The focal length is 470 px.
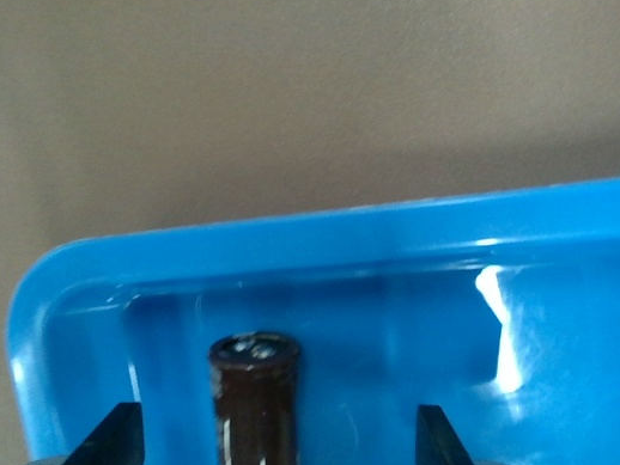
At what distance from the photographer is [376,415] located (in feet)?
0.519

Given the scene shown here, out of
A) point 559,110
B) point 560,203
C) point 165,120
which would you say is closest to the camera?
point 560,203

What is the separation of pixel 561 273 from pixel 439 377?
5.1cm

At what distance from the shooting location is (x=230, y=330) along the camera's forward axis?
16.2 cm

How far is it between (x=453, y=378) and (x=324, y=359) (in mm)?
43

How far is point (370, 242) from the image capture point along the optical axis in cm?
12.1

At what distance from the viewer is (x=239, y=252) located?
0.417ft

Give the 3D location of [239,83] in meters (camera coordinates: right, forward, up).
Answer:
(-0.023, 0.153, 0.049)

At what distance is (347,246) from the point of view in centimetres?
12.2

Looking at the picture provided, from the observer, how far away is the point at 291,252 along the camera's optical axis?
12.5 cm

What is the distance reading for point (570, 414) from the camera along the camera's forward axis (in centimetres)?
14.7

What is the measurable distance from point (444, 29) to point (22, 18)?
0.142 metres

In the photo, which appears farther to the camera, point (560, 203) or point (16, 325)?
point (16, 325)

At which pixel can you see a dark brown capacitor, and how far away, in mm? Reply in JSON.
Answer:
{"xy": [259, 429], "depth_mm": 138}

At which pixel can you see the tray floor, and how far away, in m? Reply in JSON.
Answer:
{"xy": [593, 358], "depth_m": 0.143}

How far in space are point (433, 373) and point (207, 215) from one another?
9.4cm

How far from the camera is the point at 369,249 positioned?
0.121 metres

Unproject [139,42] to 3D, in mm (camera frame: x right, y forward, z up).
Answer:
(-57, 157, 63)

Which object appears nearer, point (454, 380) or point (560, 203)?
point (560, 203)
